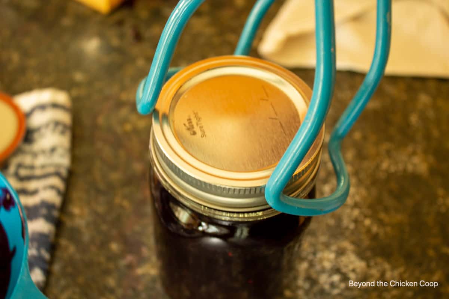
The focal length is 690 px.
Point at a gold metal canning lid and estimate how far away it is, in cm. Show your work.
Pixel: (229, 131)
Endpoints: (152, 158), (308, 103)
Size in pixels = sqrt((308 - 152)^2 + (158 - 103)^2) = 165 px
Physical size ≈ 7.0 cm
Depth = focal length * physical size / size in pixels = 690 * 7.0 / 165 = 29.3 cm
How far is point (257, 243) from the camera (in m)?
0.306
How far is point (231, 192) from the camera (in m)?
0.275
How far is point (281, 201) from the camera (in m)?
0.268
